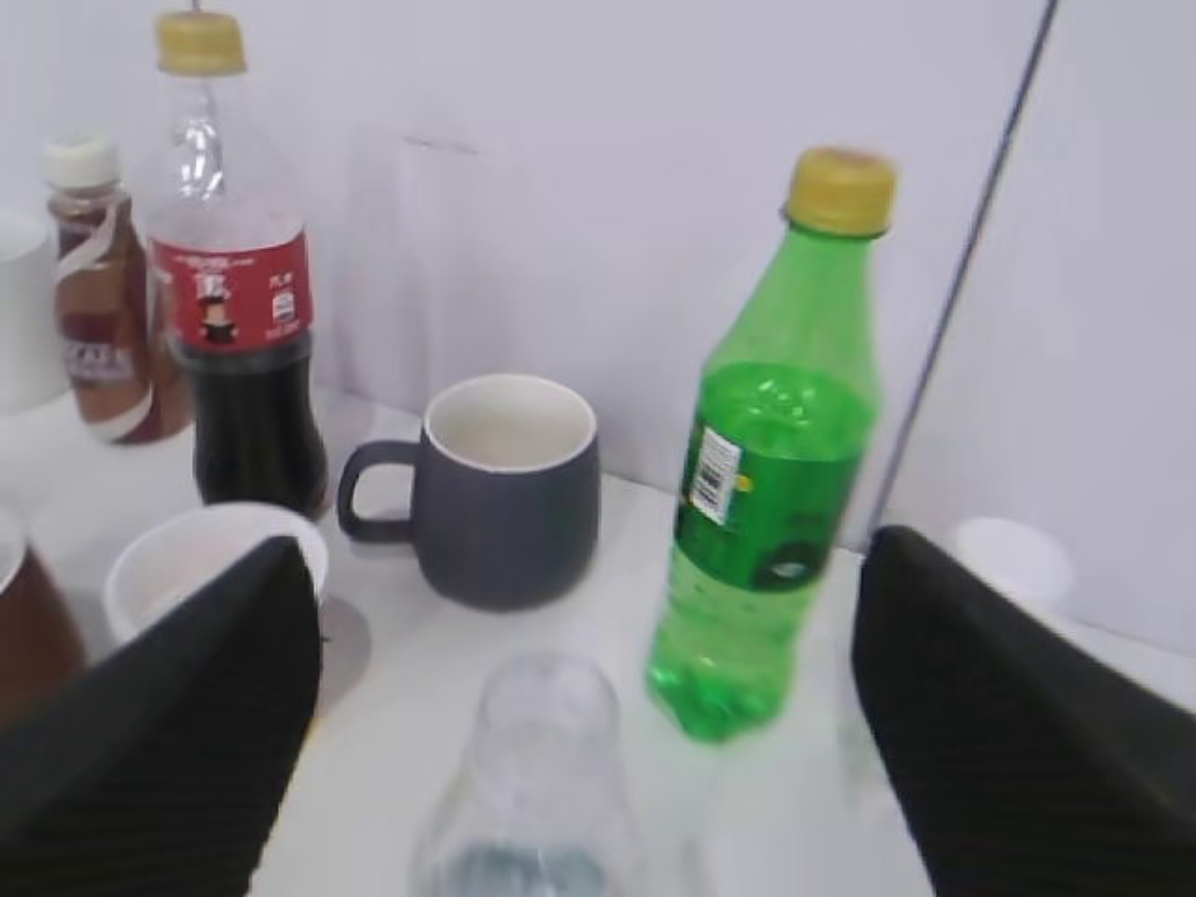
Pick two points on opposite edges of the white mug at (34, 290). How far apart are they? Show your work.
Physical span ≈ 10.5 cm
Endpoints: (34, 219), (34, 406)
Apparent span = 406 - 219 = 187 px
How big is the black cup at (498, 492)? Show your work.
Physical span ≈ 11.9 cm
Endpoints: (339, 492), (598, 492)
Apparent span = 598 - 339 = 259 px
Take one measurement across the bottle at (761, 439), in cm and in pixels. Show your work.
Physical span ≈ 5.4 cm
Endpoints: (695, 418), (857, 471)
Apparent span = √((857 - 695)² + (471 - 418)²) = 170 px
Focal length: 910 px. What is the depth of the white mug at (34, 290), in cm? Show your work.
Distance = focal length · physical span / apparent span = 910 · 10.5 / 187 = 51.1 cm
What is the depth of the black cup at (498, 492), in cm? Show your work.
Distance = focal length · physical span / apparent span = 910 · 11.9 / 259 = 41.8 cm
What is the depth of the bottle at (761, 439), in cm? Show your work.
Distance = focal length · physical span / apparent span = 910 · 5.4 / 170 = 28.9 cm
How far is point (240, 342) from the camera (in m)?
0.38
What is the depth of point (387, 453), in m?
0.42
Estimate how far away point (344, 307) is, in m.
0.54
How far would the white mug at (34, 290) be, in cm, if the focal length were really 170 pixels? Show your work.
Distance = focal length · physical span / apparent span = 170 · 10.5 / 187 = 9.5 cm
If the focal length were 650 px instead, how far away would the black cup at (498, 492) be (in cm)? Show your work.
Distance = focal length · physical span / apparent span = 650 · 11.9 / 259 = 29.9 cm
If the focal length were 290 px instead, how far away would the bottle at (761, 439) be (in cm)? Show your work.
Distance = focal length · physical span / apparent span = 290 · 5.4 / 170 = 9.2 cm
